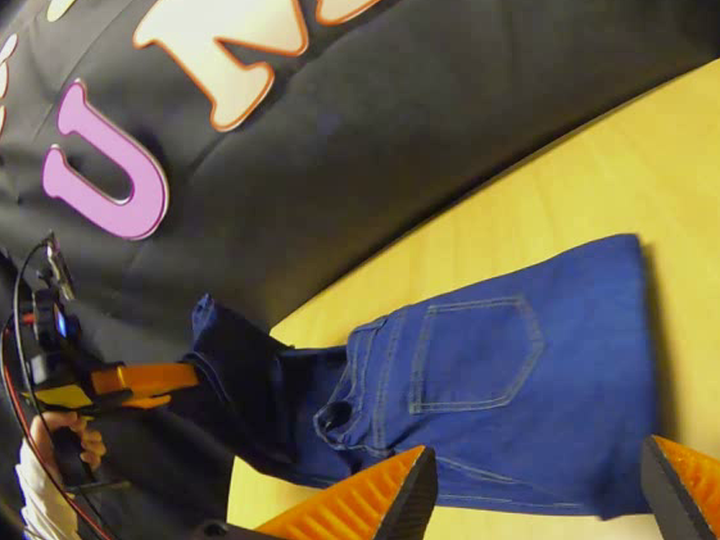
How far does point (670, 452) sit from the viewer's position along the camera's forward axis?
98 mm

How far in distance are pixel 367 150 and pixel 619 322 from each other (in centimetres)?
39.7

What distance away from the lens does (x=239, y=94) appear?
0.468 m

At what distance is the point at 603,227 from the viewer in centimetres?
31.7

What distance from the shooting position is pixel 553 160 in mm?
447

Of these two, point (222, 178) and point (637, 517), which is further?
point (222, 178)

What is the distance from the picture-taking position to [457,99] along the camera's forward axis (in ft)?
1.474

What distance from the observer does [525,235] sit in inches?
15.74

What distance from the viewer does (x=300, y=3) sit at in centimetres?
37.9

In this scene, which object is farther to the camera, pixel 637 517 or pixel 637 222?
pixel 637 222

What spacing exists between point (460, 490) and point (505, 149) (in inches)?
17.79

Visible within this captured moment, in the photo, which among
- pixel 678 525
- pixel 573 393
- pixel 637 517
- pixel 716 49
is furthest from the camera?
pixel 716 49

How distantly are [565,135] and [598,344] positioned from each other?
370 mm

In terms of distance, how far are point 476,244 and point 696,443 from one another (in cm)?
34.2

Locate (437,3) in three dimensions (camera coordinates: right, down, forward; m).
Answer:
(0.046, -0.332, 0.363)

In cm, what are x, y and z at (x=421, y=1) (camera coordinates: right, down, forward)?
(2.9, -33.3, 36.5)

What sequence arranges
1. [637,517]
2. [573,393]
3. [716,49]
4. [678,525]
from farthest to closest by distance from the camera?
[716,49] → [573,393] → [637,517] → [678,525]

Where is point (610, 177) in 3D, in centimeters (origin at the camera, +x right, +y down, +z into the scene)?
(24.8, -11.3, 35.1)

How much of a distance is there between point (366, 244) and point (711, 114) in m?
0.515

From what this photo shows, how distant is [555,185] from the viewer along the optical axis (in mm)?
415

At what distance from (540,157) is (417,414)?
1.276 ft

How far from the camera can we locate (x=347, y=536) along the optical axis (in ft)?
0.297

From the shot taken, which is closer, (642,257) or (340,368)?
(642,257)
